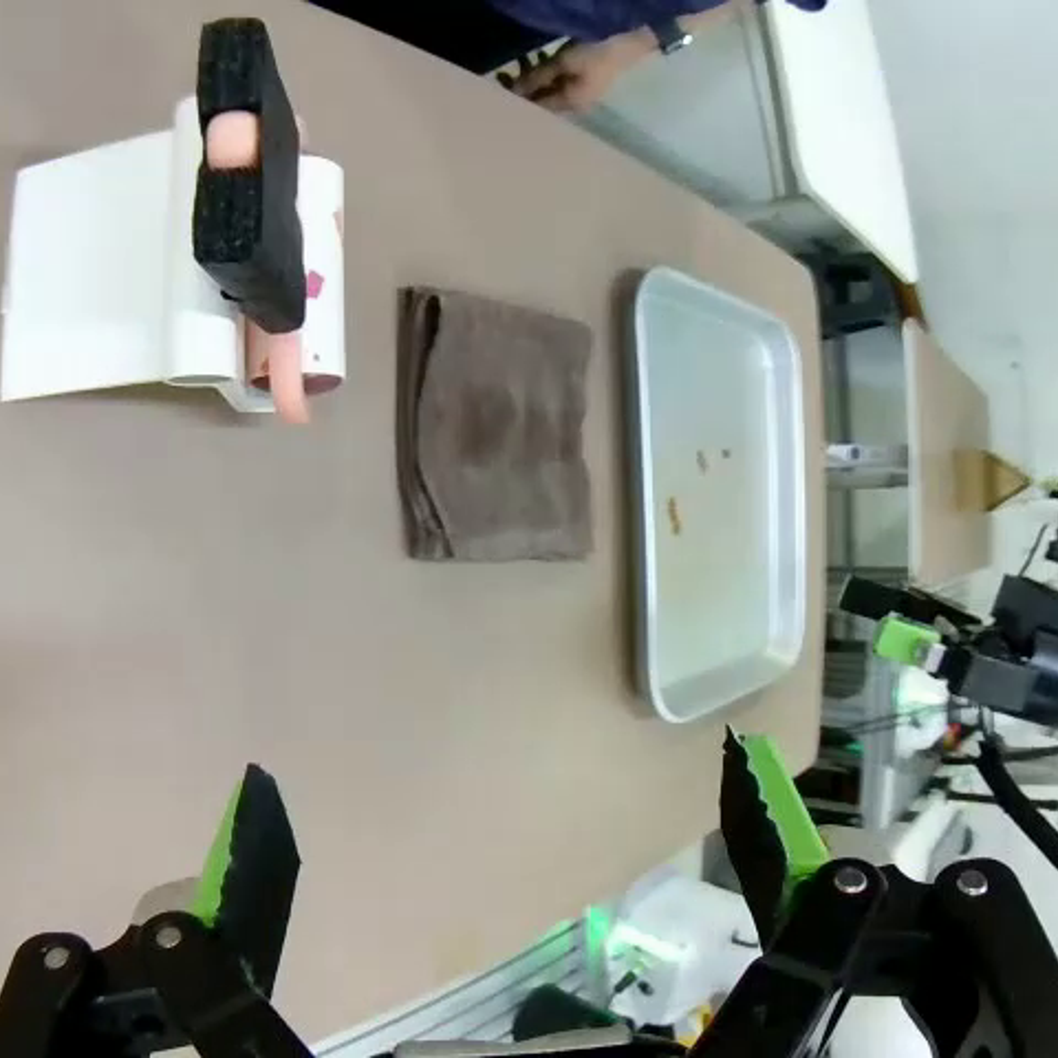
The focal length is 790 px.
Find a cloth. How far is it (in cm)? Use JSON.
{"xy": [492, 395], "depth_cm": 47.9}
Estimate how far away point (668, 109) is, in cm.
212.6
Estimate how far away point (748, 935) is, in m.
0.795
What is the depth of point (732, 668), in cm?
73.2
